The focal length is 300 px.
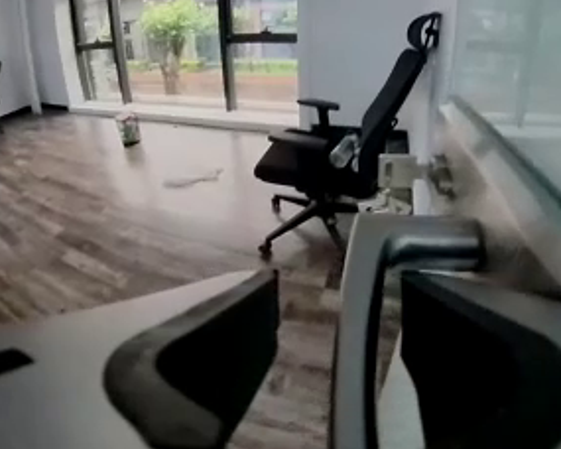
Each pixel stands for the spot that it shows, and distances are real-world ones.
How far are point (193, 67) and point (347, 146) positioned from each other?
267.0 cm

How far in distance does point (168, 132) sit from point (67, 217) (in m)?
1.48

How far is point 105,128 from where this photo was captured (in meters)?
3.22

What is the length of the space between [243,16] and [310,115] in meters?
1.28

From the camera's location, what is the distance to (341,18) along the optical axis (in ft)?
6.50

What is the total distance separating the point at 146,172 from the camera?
2.35 m

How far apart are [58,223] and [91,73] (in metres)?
3.18

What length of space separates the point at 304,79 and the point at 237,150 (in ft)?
2.94

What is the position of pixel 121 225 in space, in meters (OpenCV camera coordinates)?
(-0.987, 0.045, 1.828)

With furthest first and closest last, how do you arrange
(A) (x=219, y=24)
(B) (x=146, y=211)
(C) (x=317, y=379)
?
(A) (x=219, y=24) > (B) (x=146, y=211) > (C) (x=317, y=379)

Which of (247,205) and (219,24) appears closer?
(247,205)

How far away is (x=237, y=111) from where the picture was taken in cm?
322.1

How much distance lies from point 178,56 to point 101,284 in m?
2.82

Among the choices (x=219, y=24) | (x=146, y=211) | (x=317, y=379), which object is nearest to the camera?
(x=317, y=379)

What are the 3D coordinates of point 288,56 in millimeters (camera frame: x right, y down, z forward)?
(40, -1660, 2641)

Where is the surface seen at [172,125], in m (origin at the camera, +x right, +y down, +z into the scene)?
(-1.263, -1.066, 3.215)

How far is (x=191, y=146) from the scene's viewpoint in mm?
2696

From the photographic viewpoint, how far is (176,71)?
128.18 inches

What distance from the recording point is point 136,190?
7.054 ft

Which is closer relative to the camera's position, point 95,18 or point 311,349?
point 311,349

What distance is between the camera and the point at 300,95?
258.1 cm

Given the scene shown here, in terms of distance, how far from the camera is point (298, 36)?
7.307ft
